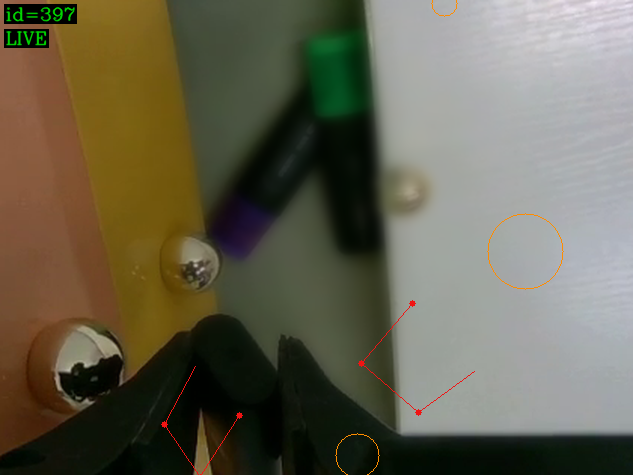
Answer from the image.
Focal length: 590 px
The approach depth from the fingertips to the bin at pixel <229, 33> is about 16.8 cm.
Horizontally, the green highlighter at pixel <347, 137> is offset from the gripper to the right.
